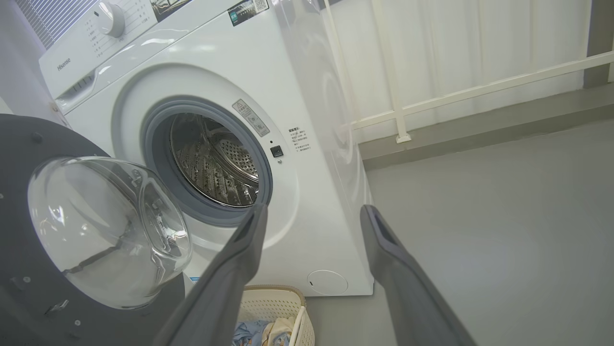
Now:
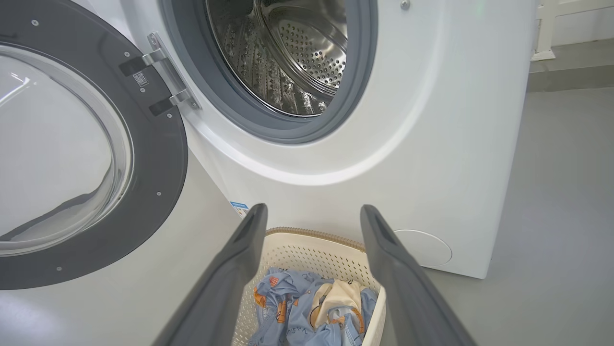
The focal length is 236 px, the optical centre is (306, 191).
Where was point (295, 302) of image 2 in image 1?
[249, 342]
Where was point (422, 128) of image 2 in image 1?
[303, 212]
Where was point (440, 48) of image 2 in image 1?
[298, 178]
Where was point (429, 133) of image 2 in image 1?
[306, 214]
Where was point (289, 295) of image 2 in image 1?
[244, 338]
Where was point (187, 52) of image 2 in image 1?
[160, 178]
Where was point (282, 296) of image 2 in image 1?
[239, 340]
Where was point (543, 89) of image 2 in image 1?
[407, 161]
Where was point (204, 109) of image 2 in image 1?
[170, 210]
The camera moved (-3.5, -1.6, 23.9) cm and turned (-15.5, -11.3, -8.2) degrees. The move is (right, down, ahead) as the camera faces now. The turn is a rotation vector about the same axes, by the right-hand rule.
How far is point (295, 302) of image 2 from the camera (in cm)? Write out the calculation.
Same point in image 1: (249, 342)
Lens distortion: small
With the camera's turn undone = (249, 342) rotated by (15.5, 11.3, 8.2) degrees = (287, 256)
Parallax in y = 256 - 302 = -46 px
Pixels from centre = 256 - 191 = 65 px
Depth = (focal length × move down - pixels from centre × move ahead) / parallax = (236 × (-1.6) - 65 × 23.9) / (-46) = (-377.6 - 1553.5) / (-46) = -1931.1 / (-46) = 42.0 cm
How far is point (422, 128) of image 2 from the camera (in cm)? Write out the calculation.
Same point in image 1: (303, 212)
Lens distortion: small
With the camera's turn undone = (303, 212) rotated by (15.5, 11.3, 8.2) degrees = (352, 150)
Parallax in x = 352 - 422 = -70 px
Pixels from centre = 352 - 306 = 46 px
Depth = (focal length × move right - pixels from centre × move ahead) / parallax = (236 × (-3.5) - 46 × 23.9) / (-70) = (-826 - 1099.4) / (-70) = -1925.4 / (-70) = 27.5 cm
